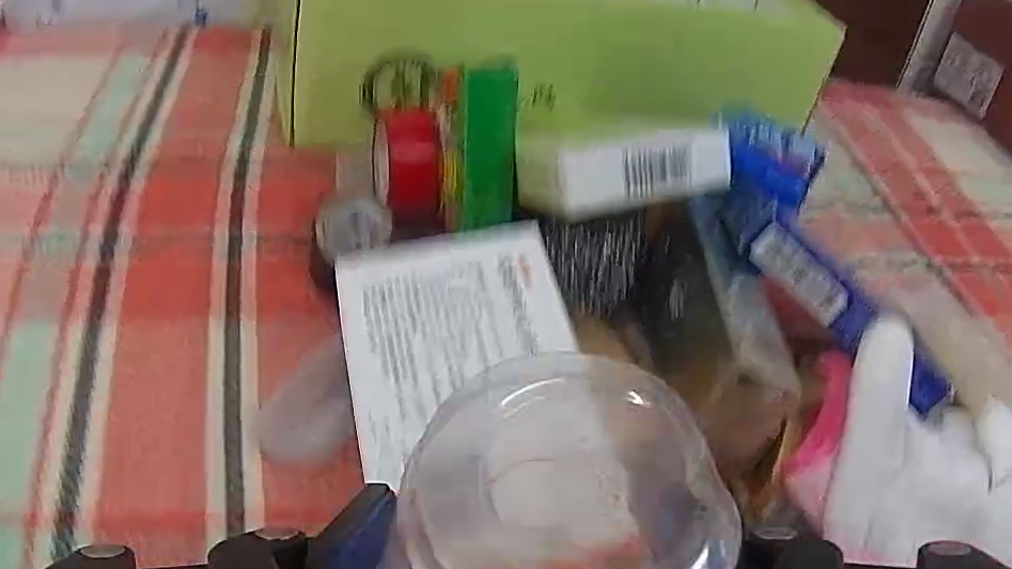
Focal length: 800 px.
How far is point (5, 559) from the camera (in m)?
0.176
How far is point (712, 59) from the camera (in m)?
0.370
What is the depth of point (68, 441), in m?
0.211
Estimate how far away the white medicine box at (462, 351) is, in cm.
23.2
